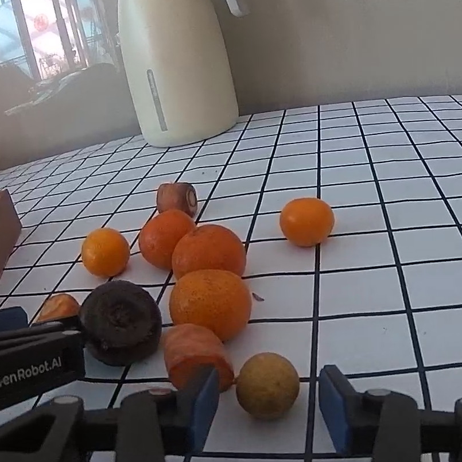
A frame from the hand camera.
If this image loads line by line from the bottom up, which of the small brownish fruit at <268, 379> or the cream thermos jug appears on screen first?
1) the cream thermos jug
2) the small brownish fruit
-> 2
Between the claim that the cream thermos jug is further left than the small brownish fruit at <268, 379> and the claim that the small brownish fruit at <268, 379> is further left than the cream thermos jug, which is mistaken, the first claim or the second claim?
1) the second claim
2) the first claim
-> 1
If y grows downward from the top of the photo, does the dark round fruit at <121, 319> have a smaller y than the cream thermos jug?
1) yes
2) no
-> 2
If I tell a helper to swap the cream thermos jug with the small brownish fruit at <268, 379>, in which direction would they carry the small brownish fruit at <268, 379> across the image, left or right?
1) right
2) left
-> 2
